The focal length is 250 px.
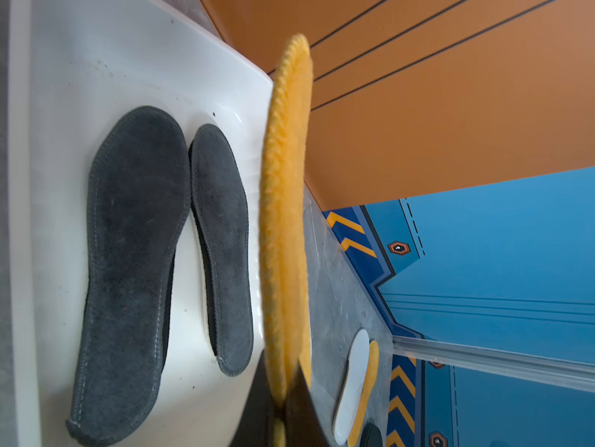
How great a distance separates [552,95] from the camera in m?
0.301

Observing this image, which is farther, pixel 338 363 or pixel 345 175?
pixel 338 363

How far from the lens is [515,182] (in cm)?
38.5

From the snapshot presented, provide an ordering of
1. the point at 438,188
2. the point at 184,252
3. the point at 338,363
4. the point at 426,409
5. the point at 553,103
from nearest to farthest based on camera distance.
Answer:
the point at 184,252, the point at 553,103, the point at 438,188, the point at 338,363, the point at 426,409

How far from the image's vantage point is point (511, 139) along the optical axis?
0.344 meters

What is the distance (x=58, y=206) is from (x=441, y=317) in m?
0.814

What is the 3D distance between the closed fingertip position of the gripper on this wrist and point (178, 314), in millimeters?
184

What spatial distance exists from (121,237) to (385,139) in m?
0.368

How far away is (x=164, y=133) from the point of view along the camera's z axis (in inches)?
9.08

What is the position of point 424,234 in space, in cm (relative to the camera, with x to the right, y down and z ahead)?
(24.7, 1.9, 51.3)

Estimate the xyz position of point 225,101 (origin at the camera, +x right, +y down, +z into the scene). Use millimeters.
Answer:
(-91, -142, 302)

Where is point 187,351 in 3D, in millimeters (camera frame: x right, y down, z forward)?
(-111, 120, 245)

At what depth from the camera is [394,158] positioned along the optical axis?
0.413m

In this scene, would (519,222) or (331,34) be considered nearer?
(331,34)

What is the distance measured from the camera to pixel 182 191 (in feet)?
0.774

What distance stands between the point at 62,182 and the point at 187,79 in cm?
15.1

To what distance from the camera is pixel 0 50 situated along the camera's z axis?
0.154 meters

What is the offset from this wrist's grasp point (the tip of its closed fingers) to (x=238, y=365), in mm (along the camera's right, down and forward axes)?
(-58, 95, 174)

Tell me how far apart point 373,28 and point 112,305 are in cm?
37.7

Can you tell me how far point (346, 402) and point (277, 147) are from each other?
55.3 cm

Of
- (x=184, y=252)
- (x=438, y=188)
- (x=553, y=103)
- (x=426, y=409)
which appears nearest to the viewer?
(x=184, y=252)

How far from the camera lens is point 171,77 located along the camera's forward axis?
244 mm

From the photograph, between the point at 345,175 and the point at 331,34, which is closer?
the point at 331,34

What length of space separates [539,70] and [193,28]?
0.360 m

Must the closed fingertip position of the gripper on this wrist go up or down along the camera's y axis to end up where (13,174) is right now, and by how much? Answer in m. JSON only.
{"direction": "up", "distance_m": 0.071}

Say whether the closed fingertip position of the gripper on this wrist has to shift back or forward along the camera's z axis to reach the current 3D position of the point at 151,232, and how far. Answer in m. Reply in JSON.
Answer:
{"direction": "forward", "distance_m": 0.111}

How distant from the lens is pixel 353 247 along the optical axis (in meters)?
0.615
